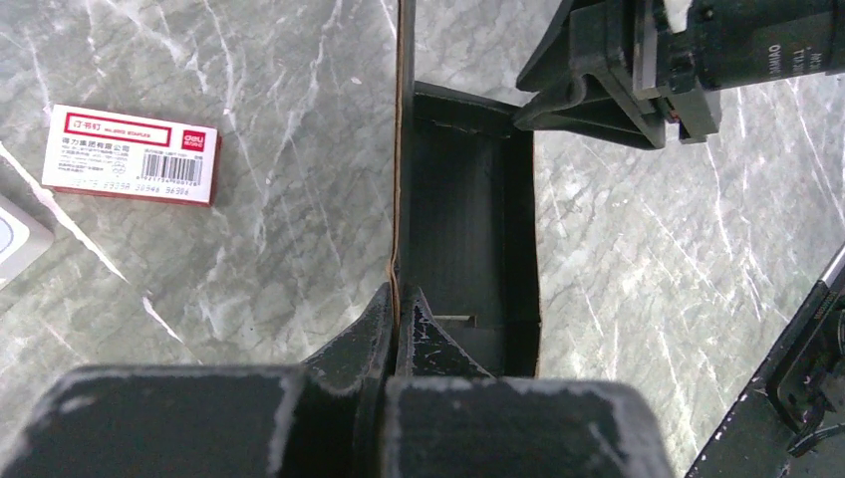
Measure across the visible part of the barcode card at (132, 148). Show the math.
Real size: about 3.8 cm
Opposite edges: (126, 196), (137, 118)
Size in pixels = sqrt((137 - 126)^2 + (196 - 118)^2) = 79 px
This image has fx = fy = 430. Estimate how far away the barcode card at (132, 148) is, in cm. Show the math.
Depth = focal length * real size / size in pixels = 430 * 3.8 / 79 = 20.7 cm
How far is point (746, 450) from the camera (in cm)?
31.9
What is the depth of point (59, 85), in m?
0.207
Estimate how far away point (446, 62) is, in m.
0.274
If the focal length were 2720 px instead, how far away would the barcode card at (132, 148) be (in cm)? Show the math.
Depth = focal length * real size / size in pixels = 2720 * 3.8 / 79 = 130.8 cm
